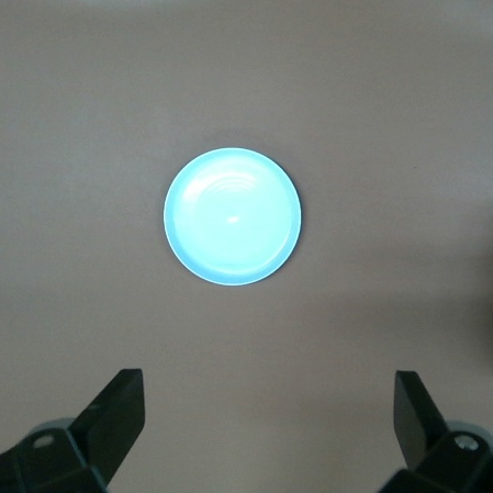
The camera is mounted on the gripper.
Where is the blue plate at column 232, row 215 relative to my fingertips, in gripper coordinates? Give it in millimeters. The gripper should go 77 mm left, 50 mm up and 427 mm forward.
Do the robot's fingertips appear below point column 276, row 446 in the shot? No.
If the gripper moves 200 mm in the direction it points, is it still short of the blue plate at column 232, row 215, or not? yes
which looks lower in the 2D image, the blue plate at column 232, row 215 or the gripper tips The gripper tips are lower in the 2D image.
